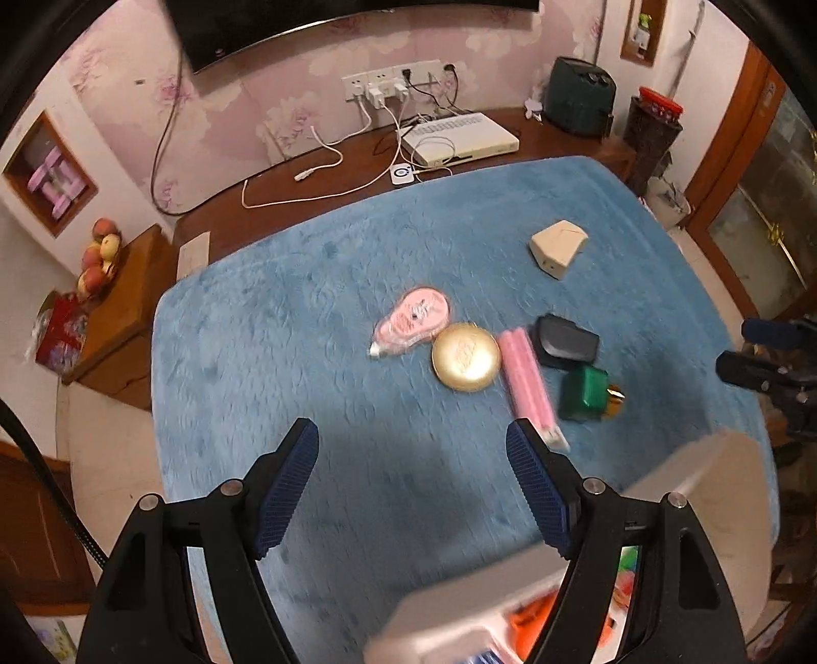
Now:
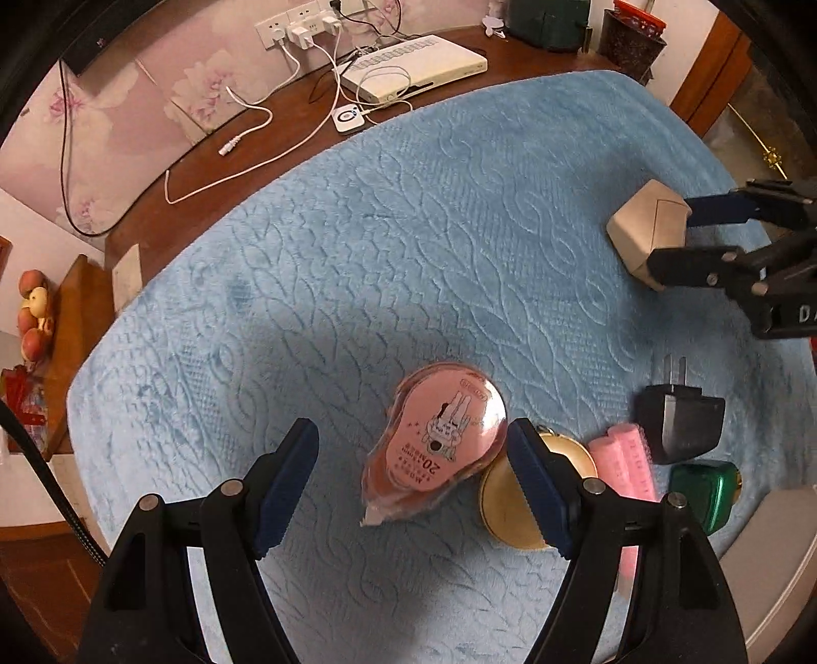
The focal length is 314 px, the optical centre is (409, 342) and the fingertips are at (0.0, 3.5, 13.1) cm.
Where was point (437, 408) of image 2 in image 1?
[419, 300]
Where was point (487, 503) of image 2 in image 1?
[436, 351]
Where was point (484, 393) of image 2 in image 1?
[442, 299]
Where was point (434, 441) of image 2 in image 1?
[414, 314]
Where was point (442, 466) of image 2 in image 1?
[416, 326]
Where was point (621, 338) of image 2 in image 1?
[525, 297]
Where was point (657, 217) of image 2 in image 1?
[559, 239]
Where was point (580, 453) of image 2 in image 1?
[493, 343]
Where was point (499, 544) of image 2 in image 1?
[439, 386]
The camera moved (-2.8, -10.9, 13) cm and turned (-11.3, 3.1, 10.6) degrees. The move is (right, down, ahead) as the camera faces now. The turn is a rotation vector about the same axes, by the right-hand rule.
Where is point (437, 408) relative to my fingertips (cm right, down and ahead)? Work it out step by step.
In image 1: (419, 300)
Lens distortion: small
Without the rotation = (419, 300) rotated by (11.3, -3.1, -10.6) degrees = (388, 235)
Disparity in y = 235 - 408 = -173 px
Pixels from centre = 235 - 342 = -107 px
Depth = (focal length · move down - pixels from centre · move ahead) / disparity = (314 · (-10.9) - (-107) · 13) / (-173) = (-3422.6 - (-1391)) / (-173) = -2031.6 / (-173) = 11.7 cm
Right of the camera = (x - centre x) · depth / focal length = (437 - 409) · 11.7 / 314 = 1.0 cm
Down from the camera = (y - centre y) · depth / focal length = (408 - 342) · 11.7 / 314 = 2.5 cm
From the fingertips = (right, down, depth) - fingertips = (1.0, 2.5, 11.7) - (0.0, 3.5, 13.1) = (1.0, -1.0, -1.4) cm
Between the fingers? maybe
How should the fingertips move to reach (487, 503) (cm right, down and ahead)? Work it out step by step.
In image 1: (436, 351)
Lens distortion: too large to triangulate
Estimated depth ≈ 11.3 cm
Right of the camera ≈ 3.2 cm
Down from the camera ≈ 6.6 cm
From the fingertips = (right, down, depth) - fingertips = (3.2, 6.6, 11.3) - (0.0, 3.5, 13.1) = (3.2, 3.1, -1.8) cm
Between the fingers? no
